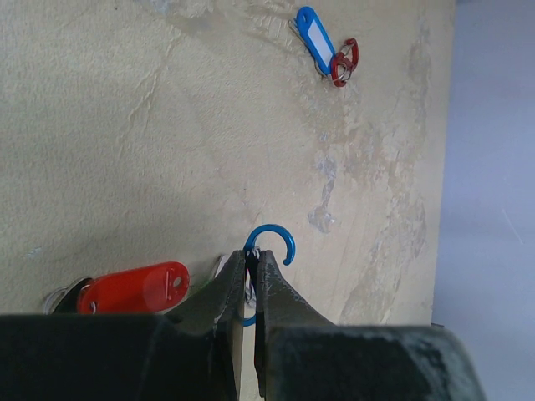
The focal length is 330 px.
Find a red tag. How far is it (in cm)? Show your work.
Position in the image: (151, 288)
Endpoints: (78, 304), (188, 281)
Size in the image = √((188 − 78)² + (304 − 281)²) = 112 px
True size ≈ 4.9 cm
Depth = focal length × true size / size in the image = 330 × 4.9 / 112 = 14.4 cm
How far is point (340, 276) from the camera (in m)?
0.281
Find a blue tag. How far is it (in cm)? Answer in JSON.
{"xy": [311, 29], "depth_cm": 20.9}
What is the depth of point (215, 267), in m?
0.173
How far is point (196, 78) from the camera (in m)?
0.152
